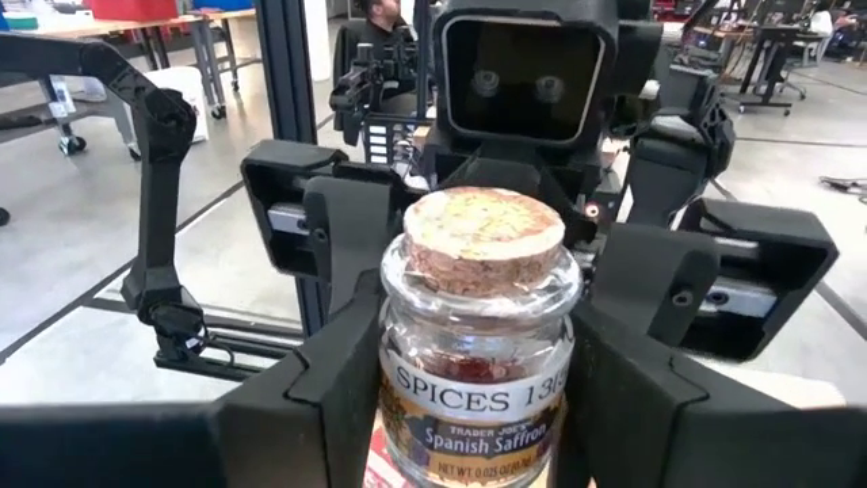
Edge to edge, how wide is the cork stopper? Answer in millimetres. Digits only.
27
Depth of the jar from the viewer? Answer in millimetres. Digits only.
78
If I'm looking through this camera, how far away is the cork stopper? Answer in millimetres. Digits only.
80
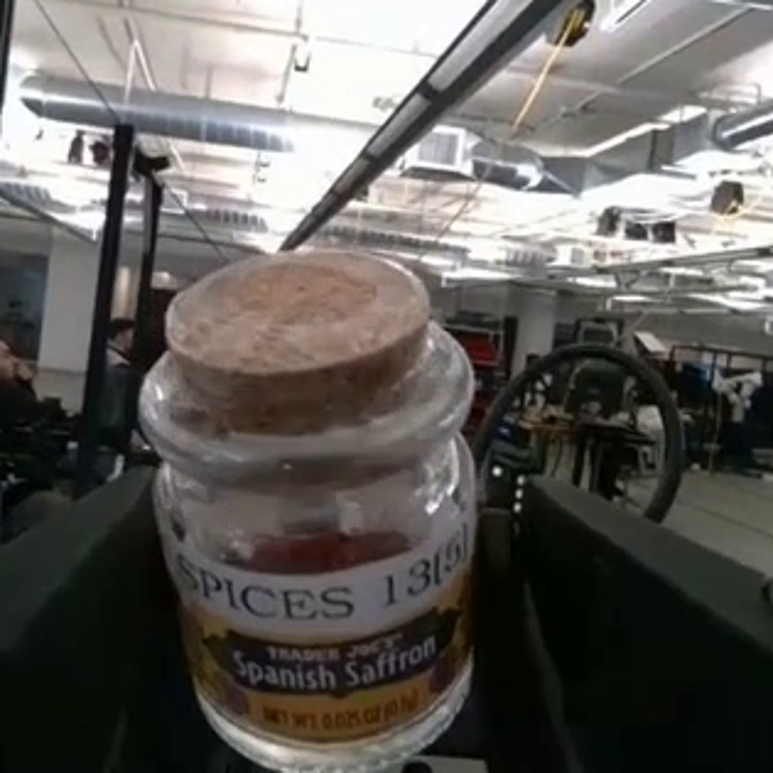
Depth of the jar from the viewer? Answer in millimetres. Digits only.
82
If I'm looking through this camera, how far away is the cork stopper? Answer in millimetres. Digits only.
86
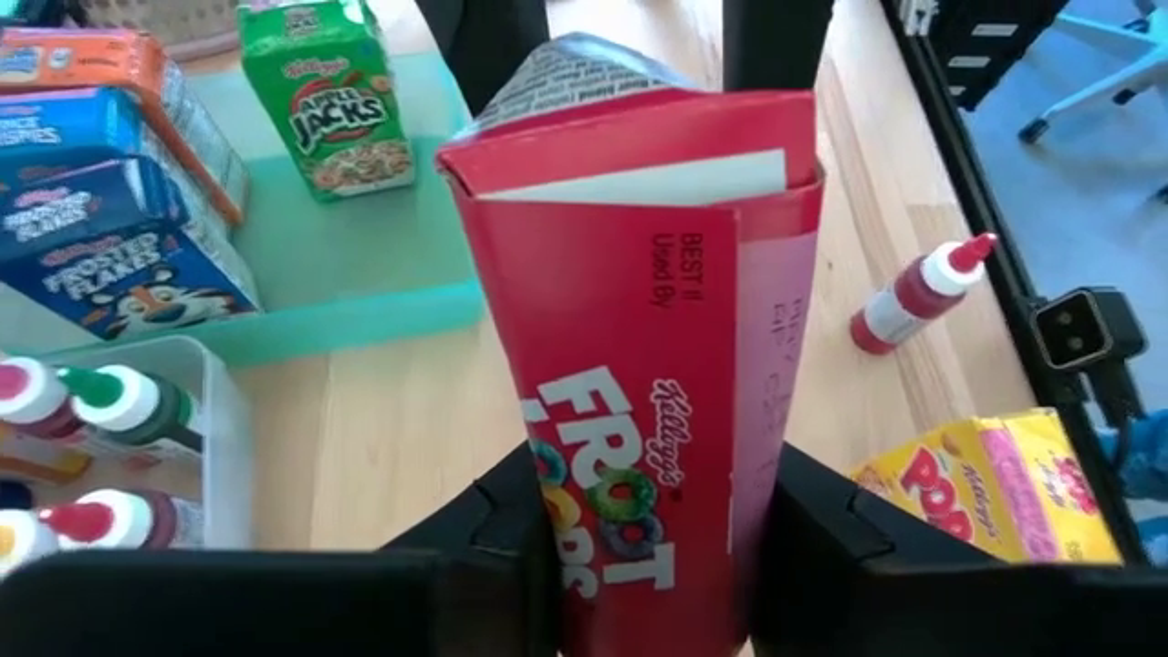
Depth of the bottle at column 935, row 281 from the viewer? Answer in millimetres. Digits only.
329
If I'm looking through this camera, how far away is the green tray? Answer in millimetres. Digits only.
404
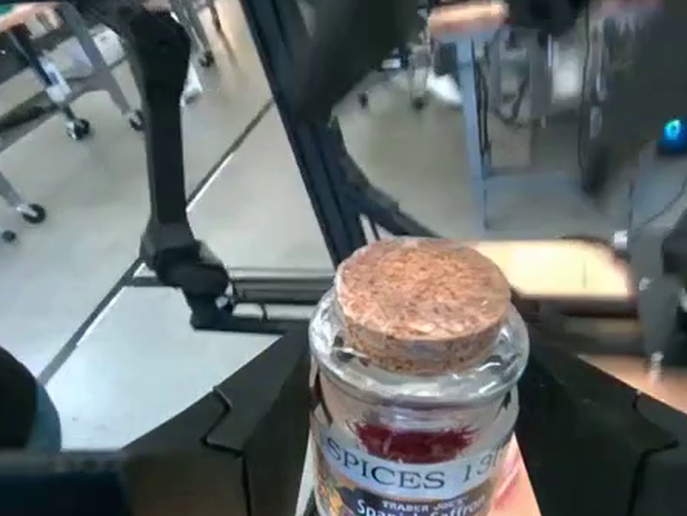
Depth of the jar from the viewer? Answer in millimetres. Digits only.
75
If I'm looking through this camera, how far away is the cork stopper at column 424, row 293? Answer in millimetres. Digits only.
82
